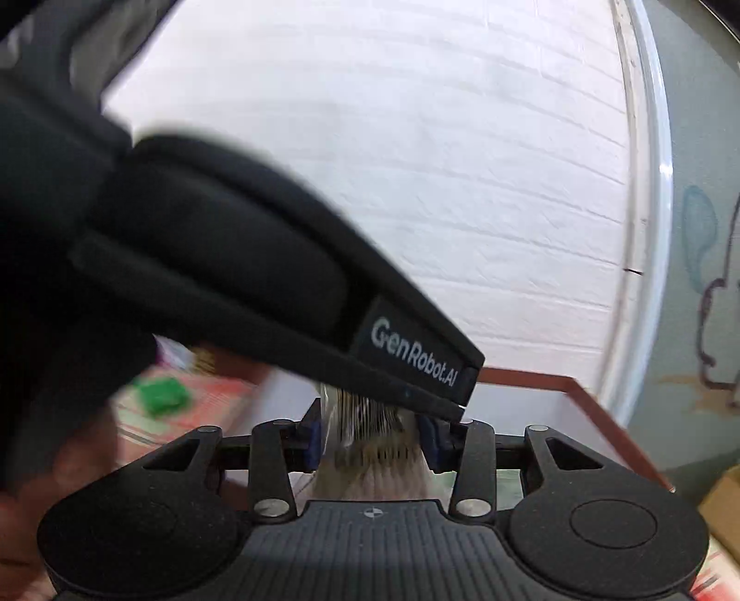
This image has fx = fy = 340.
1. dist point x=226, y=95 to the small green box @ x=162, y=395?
About 44.3 cm.
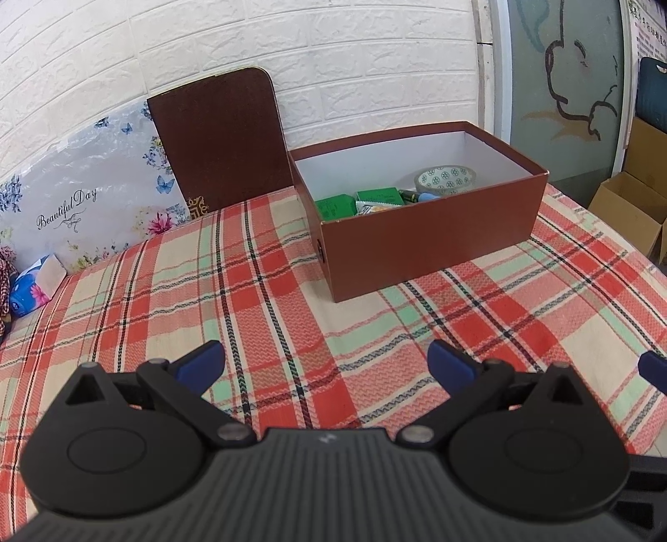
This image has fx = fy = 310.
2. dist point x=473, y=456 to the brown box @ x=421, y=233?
About 25.9 cm.
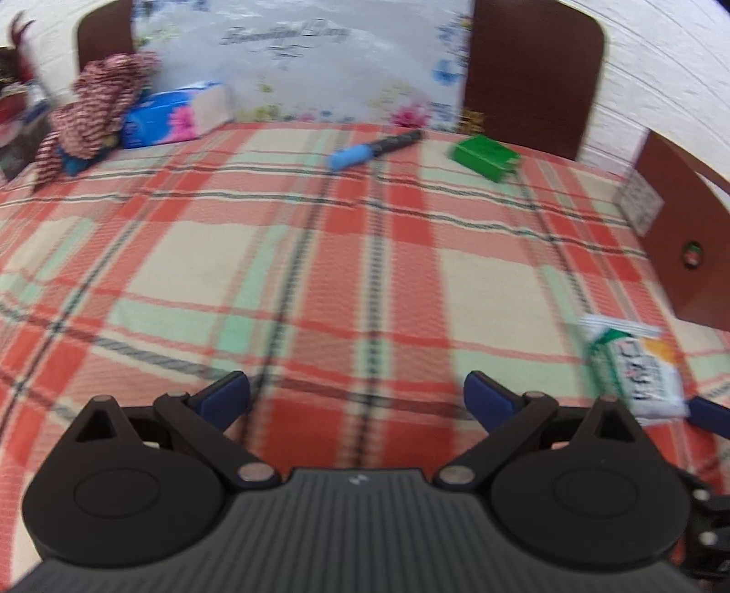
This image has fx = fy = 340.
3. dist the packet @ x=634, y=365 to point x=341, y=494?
About 17.3 cm.
